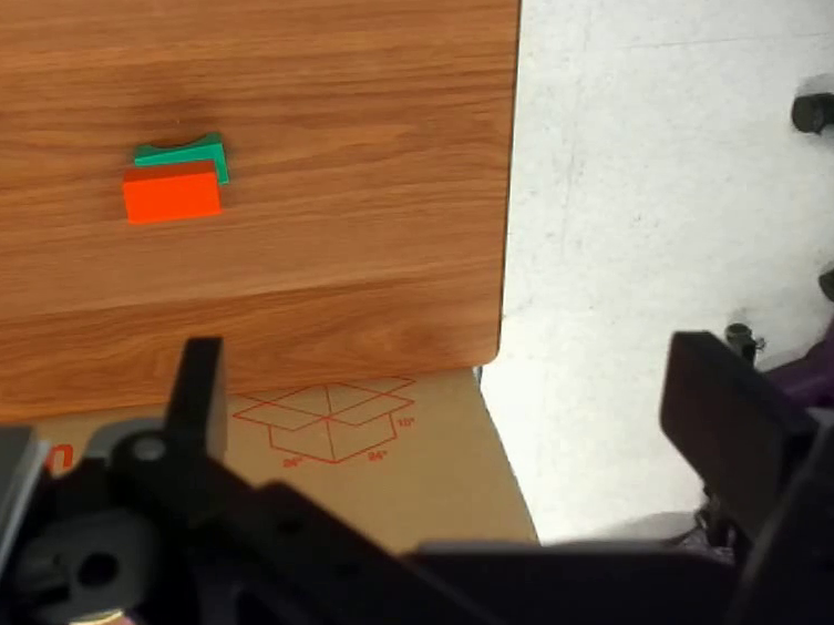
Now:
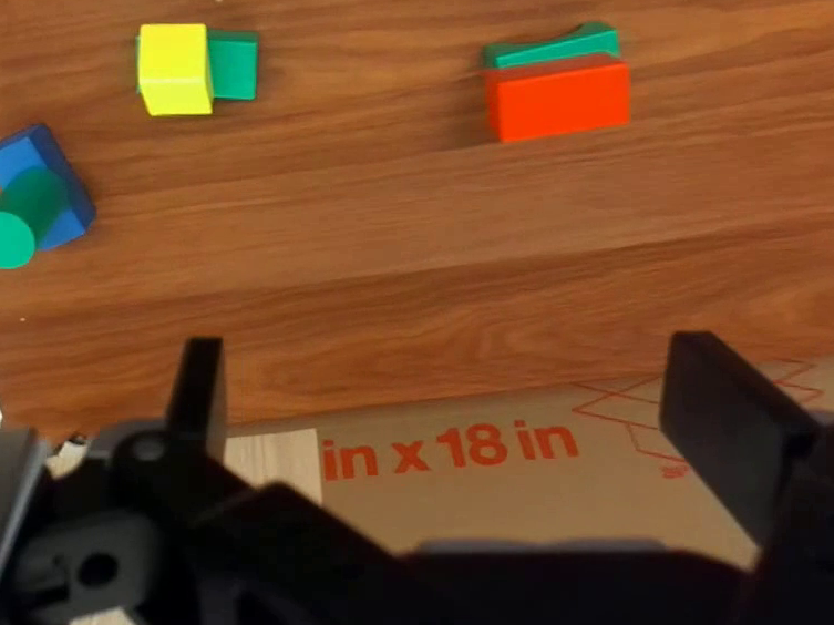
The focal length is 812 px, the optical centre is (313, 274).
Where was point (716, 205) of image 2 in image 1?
[324, 265]
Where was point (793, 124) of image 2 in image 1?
[371, 209]
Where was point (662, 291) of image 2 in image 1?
[293, 327]
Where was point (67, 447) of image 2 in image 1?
out of view
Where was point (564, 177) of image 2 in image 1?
[209, 242]
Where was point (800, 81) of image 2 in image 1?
[372, 180]
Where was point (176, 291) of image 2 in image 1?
out of view
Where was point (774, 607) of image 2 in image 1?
on the gripper
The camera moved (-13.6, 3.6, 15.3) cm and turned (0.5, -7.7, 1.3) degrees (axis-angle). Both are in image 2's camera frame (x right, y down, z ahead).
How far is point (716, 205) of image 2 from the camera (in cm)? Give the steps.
Match in image 1: (324, 265)
Lens distortion: small
With the camera's turn undone = (324, 265) rotated by (-0.5, 7.7, -1.3) degrees = (434, 271)
Shift in x = 434 - 716 = -282 px
Pixels from centre = 434 - 313 = 121 px
Depth = (focal length * move right - pixels from centre * move ahead) / shift = (812 * (-13.6) - 121 * 15.3) / (-282) = (-11043.2 - 1851.3) / (-282) = -12894.5 / (-282) = 45.7 cm
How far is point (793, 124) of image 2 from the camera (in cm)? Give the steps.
Match in image 1: (371, 209)
Lens distortion: small
With the camera's turn undone = (371, 209) rotated by (-0.5, 7.7, -1.3) degrees = (481, 212)
Shift in x = 481 - 793 = -312 px
Pixels from centre = 481 - 313 = 168 px
Depth = (focal length * move right - pixels from centre * move ahead) / shift = (812 * (-13.6) - 168 * 15.3) / (-312) = (-11043.2 - 2570.4) / (-312) = -13613.6 / (-312) = 43.6 cm
